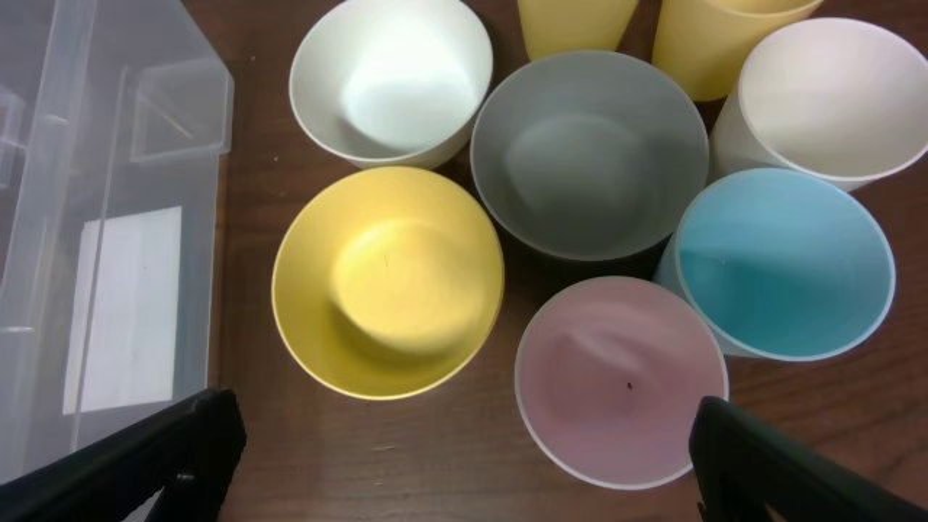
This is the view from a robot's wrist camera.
(1) Which direction, as seen by the camera, would carry the pink cup @ [619, 363] toward the light blue cup @ [777, 266] rather than away from it: left or right?
Solution: right
(2) Someone sees this photo directly on a screen. Which half, left or right, should they look at to find the pink cup @ [619, 363]?
Solution: right
